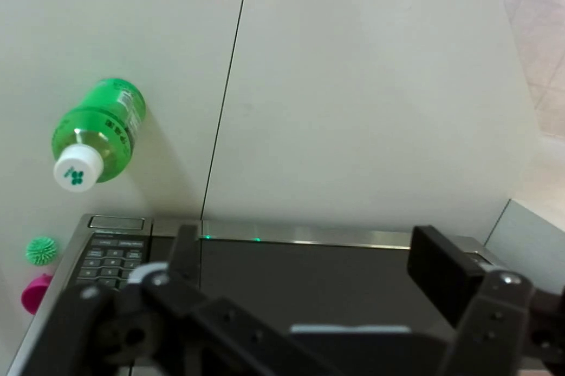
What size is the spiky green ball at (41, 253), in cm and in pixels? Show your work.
Actual size ≈ 3.9 cm
Endpoints: (41, 236), (41, 265)
Apparent size = 265 - 236 = 29 px
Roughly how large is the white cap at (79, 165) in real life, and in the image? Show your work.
Actual size ≈ 3.6 cm
Endpoints: (66, 189), (91, 147)
Apparent size = sqrt((91 - 66)^2 + (189 - 147)^2) = 49 px
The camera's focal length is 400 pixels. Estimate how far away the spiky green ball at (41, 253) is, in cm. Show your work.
Depth = focal length * actual size / apparent size = 400 * 3.9 / 29 = 53.8 cm
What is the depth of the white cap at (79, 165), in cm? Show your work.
Depth = focal length * actual size / apparent size = 400 * 3.6 / 49 = 29.4 cm
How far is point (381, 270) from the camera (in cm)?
49.1
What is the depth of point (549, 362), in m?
0.115
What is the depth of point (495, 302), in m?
0.097
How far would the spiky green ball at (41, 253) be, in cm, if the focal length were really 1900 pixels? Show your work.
Depth = focal length * actual size / apparent size = 1900 * 3.9 / 29 = 255.5 cm
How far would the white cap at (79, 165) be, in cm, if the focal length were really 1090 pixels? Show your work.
Depth = focal length * actual size / apparent size = 1090 * 3.6 / 49 = 80.1 cm
